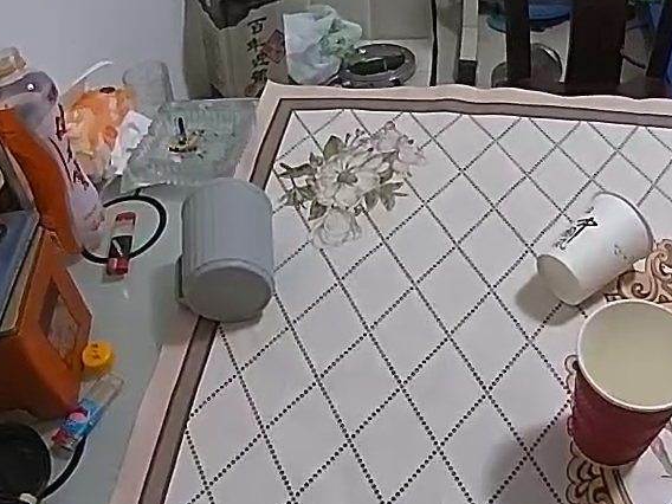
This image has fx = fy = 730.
Question: Excluding the object nearer the right edge of the view, which one remains, the grey cylinder at pixel (225, 280) or the red paper cup?
Answer: The grey cylinder.

Question: Turning the picture a quarter turn counterclockwise, is the grey cylinder at pixel (225, 280) then below or above the red paper cup?
Answer: Below.

